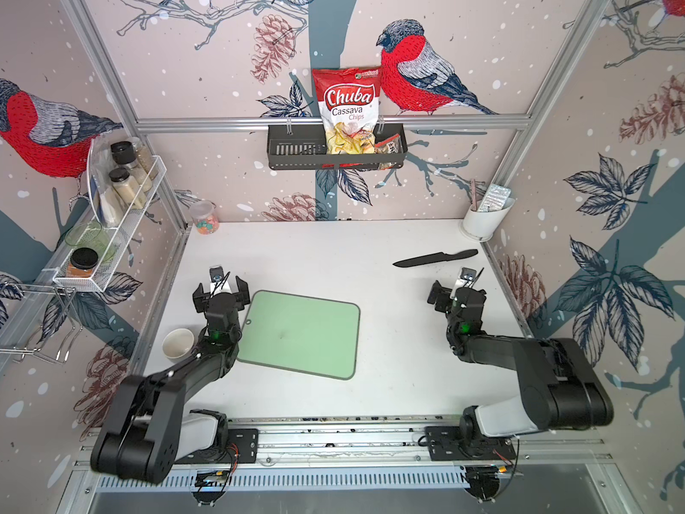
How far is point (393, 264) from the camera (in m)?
1.097
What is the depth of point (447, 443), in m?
0.738
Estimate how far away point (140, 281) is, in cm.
100.6
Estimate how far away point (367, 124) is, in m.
0.867
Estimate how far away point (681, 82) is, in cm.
57.4
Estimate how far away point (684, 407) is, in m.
0.582
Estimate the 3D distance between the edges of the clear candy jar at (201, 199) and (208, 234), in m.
0.135
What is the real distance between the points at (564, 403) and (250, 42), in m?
0.986
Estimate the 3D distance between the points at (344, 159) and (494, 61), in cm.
47.5
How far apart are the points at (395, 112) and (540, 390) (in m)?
0.814
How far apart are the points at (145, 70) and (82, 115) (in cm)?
20.9
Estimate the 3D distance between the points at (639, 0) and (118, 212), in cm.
121.9
